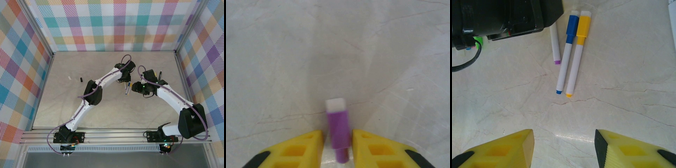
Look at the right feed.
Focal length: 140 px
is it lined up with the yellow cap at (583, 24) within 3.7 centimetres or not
No
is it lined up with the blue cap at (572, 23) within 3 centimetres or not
No
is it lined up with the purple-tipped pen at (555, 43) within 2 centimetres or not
No
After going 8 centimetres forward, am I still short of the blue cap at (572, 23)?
Yes
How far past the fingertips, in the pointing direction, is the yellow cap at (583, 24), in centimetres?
11.9 centimetres forward.
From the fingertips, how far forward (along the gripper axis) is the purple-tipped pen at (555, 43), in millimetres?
134 millimetres or so.
